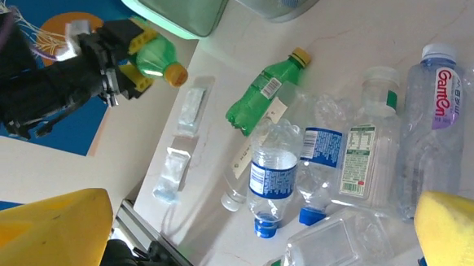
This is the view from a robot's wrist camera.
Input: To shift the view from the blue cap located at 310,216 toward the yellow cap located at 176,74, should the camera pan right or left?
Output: left
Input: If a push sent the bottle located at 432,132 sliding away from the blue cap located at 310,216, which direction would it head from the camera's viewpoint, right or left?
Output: right
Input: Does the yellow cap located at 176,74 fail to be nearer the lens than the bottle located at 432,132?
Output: yes
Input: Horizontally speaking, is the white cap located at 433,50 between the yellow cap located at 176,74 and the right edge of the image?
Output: yes
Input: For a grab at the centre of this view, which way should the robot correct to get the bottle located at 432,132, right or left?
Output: right
